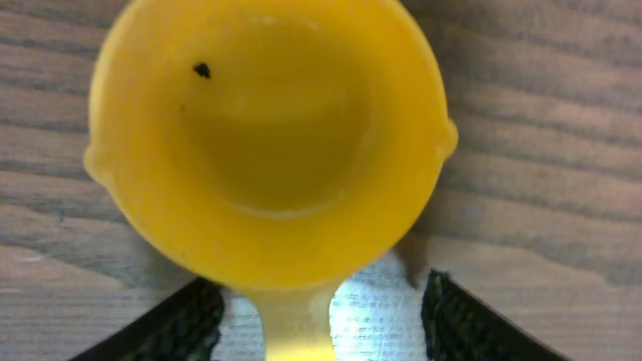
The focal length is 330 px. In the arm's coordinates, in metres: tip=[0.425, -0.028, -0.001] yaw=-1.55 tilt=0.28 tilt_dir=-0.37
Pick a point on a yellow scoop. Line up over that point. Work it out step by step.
Yellow scoop: pixel (275, 133)
Spot straight below the gripper: (319, 296)
Offset right in the picture ≈ -0.012 m
Offset up in the picture ≈ 0.047 m
Picture right, in the arm's axes = (cos(yaw), sin(yaw)) = (cos(-1.55), sin(-1.55)) = (0.021, -1.000)
Picture up, in the arm's axes = (-sin(yaw), cos(yaw)) = (1.000, 0.021)
Move = offset right × picture right + offset up × picture up = -0.012 × (0.021, -1.000) + 0.047 × (1.000, 0.021) = (0.047, 0.013) m
Target = tip + move = (0.425, -0.028) + (0.047, 0.013) = (0.472, -0.015) m
Length of the move = √(0.047² + 0.013²) = 0.049 m
Lined up before moving (within 0.02 m)? 0.049 ≥ 0.02, so no
